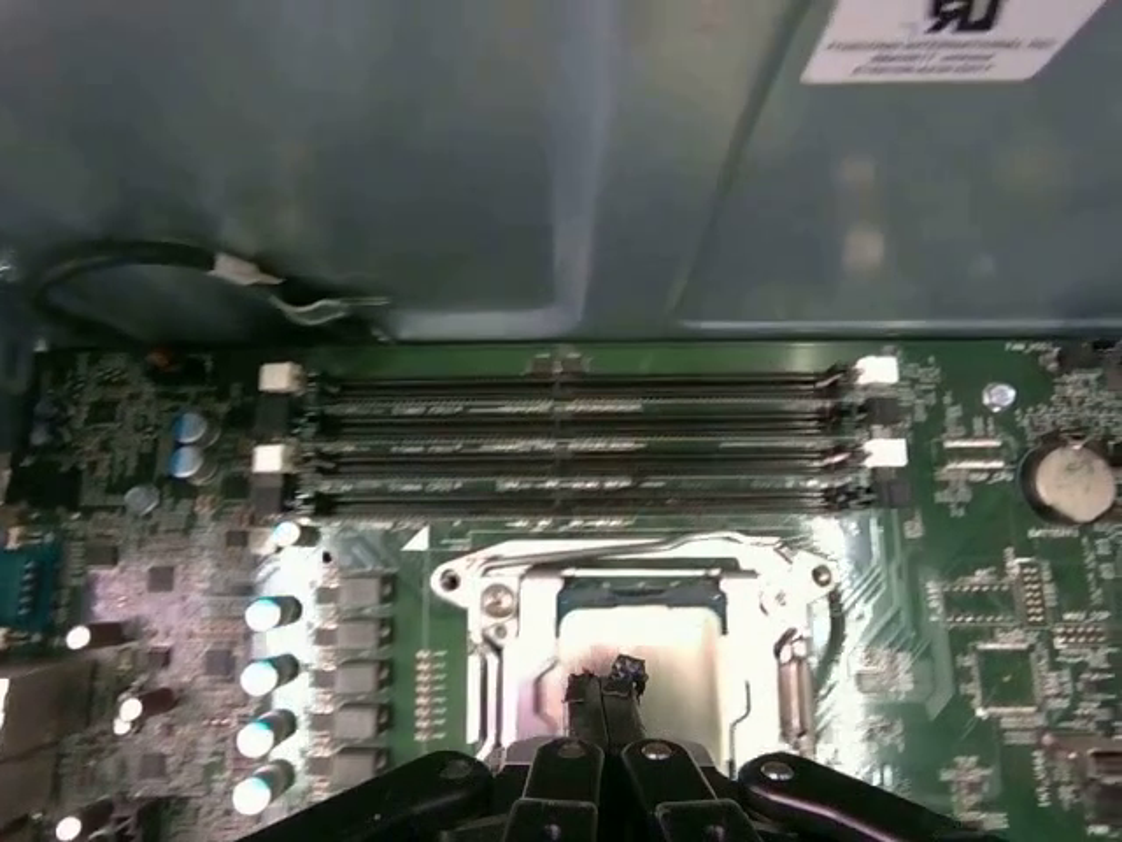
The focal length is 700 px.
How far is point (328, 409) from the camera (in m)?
0.184
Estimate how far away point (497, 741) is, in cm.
16.7
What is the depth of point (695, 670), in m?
0.169
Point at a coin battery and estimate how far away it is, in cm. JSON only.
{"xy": [1066, 478], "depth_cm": 17.9}
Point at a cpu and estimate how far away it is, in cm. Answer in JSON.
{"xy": [677, 646], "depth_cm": 16.9}
